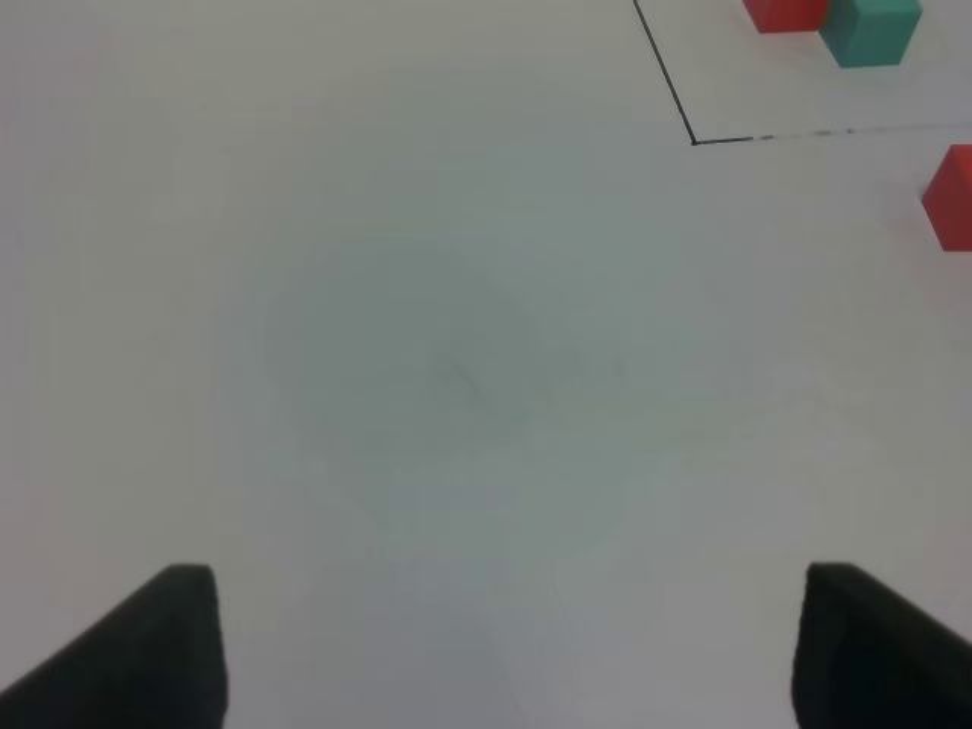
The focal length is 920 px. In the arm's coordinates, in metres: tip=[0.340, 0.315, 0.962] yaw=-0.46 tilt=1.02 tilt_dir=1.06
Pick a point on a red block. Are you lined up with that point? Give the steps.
Red block: pixel (946, 198)
Spot straight below the gripper: below the image
Error right in the image ≈ 0.246 m
Error up in the image ≈ 0.295 m
Image right, in the arm's axes = (cos(yaw), sin(yaw)) = (cos(-0.46), sin(-0.46)) = (0.896, -0.444)
Image up, in the arm's axes = (-sin(yaw), cos(yaw)) = (0.444, 0.896)
Move = error right * image right + error up * image up = 0.246 * (0.896, -0.444) + 0.295 * (0.444, 0.896) = (0.351, 0.155) m
Target = tip + move = (0.340, 0.315) + (0.351, 0.155) = (0.691, 0.470) m
Distance to move = sqrt(0.351^2 + 0.155^2) = 0.384 m
Lined up (within 0.02 m)? 0.384 >= 0.02, so no
